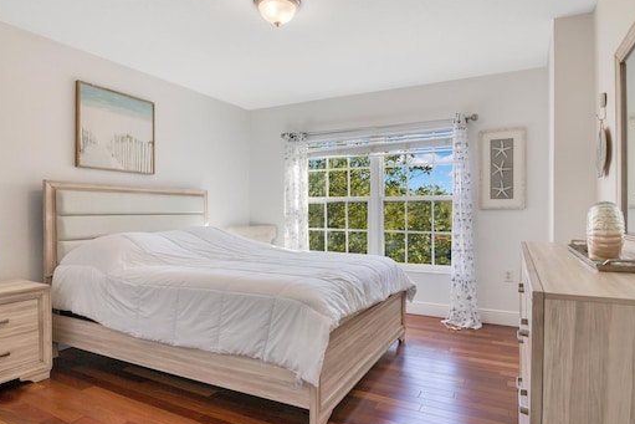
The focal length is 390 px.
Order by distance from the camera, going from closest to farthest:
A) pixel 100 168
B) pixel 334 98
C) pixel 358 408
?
pixel 358 408, pixel 100 168, pixel 334 98

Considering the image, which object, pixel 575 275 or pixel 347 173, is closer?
pixel 575 275

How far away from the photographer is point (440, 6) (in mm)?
2599

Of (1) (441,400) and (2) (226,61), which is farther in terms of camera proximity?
(2) (226,61)

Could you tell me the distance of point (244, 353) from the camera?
6.67ft

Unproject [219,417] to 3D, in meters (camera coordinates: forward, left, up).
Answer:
(2.10, 0.54, -1.14)

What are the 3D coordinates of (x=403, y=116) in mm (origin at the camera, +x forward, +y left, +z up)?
(4315, -936, 1042)

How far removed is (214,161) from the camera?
4.64 metres

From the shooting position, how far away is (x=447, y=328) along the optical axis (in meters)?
3.76

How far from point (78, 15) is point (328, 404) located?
2.95 meters

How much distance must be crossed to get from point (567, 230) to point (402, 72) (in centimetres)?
205

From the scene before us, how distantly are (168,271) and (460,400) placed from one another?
198cm

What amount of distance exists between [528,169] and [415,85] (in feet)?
4.70

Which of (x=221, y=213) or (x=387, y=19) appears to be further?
(x=221, y=213)

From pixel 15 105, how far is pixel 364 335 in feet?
9.77

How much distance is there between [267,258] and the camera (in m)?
3.15

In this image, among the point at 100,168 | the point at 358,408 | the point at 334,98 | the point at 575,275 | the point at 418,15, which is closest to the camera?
the point at 575,275

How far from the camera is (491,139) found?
154 inches

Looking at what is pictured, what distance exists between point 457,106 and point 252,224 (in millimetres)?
2853

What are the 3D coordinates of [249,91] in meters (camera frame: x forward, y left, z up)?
(4.40, 0.77, 1.35)

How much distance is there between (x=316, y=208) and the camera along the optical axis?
493 cm

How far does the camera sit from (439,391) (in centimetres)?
244

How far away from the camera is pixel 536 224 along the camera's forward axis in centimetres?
375
